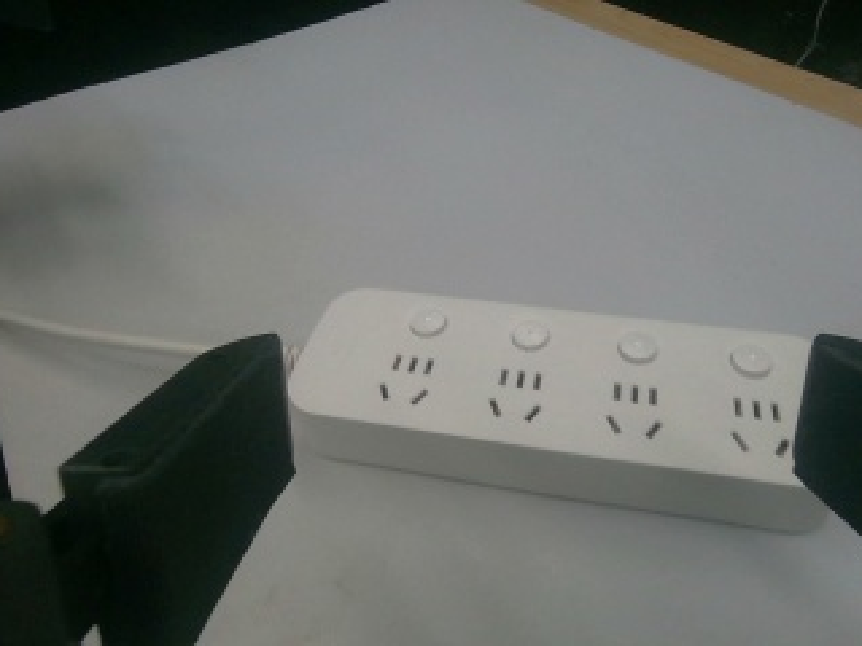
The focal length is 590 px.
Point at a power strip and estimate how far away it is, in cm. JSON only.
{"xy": [550, 397], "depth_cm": 21.4}
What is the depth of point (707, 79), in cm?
46.3
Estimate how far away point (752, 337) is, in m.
0.230
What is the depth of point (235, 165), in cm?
39.6
